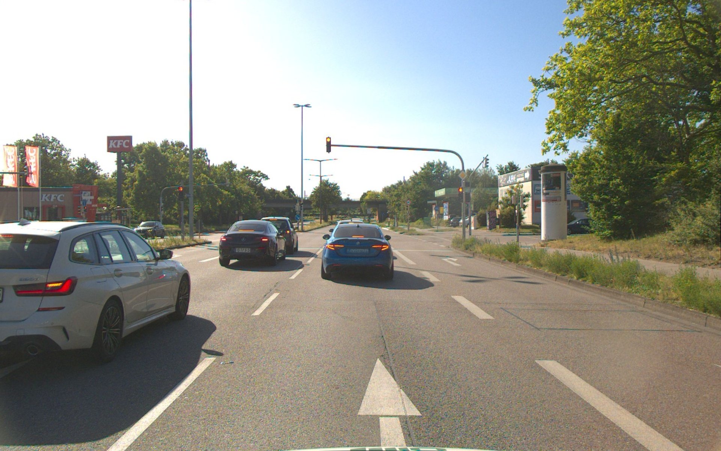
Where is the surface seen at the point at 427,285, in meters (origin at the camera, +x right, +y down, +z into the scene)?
(1.48, 1.45, 14.68)

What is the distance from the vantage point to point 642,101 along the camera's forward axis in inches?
1024

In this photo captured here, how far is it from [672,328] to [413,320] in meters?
3.88

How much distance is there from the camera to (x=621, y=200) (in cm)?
2471

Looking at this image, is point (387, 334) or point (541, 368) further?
point (387, 334)

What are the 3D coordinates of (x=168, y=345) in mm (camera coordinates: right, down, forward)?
(-2435, 1447, 7437)

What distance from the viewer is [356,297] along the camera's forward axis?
39.9 ft

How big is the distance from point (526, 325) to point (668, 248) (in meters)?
13.8

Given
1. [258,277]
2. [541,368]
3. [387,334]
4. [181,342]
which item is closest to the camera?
[541,368]

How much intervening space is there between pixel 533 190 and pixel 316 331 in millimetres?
61103

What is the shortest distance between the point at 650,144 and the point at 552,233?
10.2 m

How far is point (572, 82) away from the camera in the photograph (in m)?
22.4

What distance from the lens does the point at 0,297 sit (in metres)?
5.41

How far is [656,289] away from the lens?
38.5 feet

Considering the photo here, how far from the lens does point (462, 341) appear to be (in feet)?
25.3

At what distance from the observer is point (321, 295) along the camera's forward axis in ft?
40.8

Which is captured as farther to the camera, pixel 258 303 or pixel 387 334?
pixel 258 303

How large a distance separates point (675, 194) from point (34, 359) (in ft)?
70.5

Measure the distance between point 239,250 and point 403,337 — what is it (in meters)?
12.0

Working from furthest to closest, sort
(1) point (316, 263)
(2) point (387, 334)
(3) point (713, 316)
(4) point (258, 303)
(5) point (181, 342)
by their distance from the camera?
(1) point (316, 263) → (4) point (258, 303) → (3) point (713, 316) → (2) point (387, 334) → (5) point (181, 342)

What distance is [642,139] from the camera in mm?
26505

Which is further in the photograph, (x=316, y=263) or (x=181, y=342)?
(x=316, y=263)

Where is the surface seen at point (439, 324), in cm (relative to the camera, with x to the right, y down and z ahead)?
(110, 148, 914)
